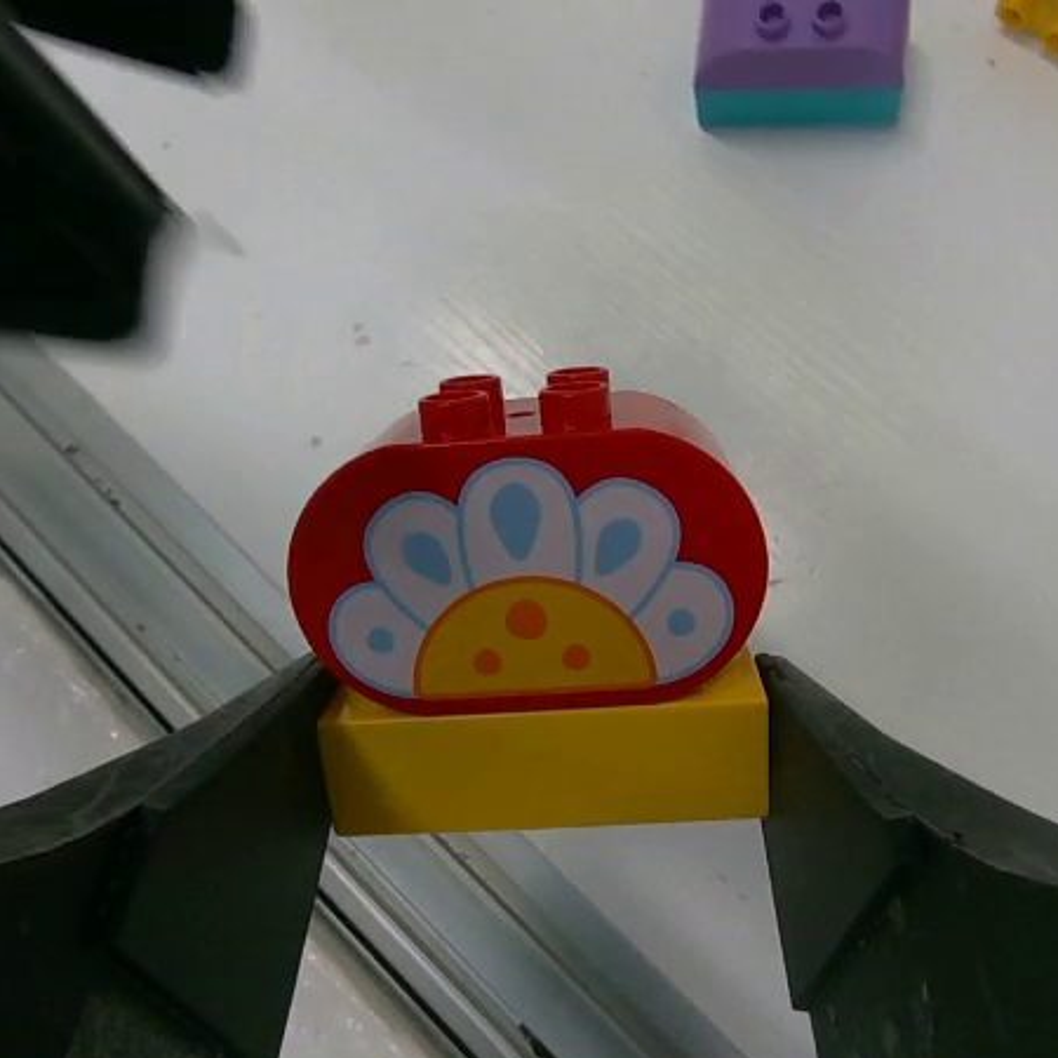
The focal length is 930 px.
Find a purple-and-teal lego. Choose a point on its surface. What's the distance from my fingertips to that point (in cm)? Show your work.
Where the fingertips would meet: at (546, 676), depth ≈ 14.9 cm
Purple-and-teal lego: at (779, 59), depth ≈ 26.8 cm
Ahead = object depth − fingertip depth = 26.8 − 14.9 = 11.9 cm
Right of the fingertips ≈ 6.3 cm
Down from the fingertips ≈ -16.5 cm
Total distance = √(ahead² + right² + down²) = √(11.9² + 6.3² + (-16.5)²) = 21.3 cm
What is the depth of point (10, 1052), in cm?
6.5
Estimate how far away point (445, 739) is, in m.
0.123
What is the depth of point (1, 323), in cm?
7.3
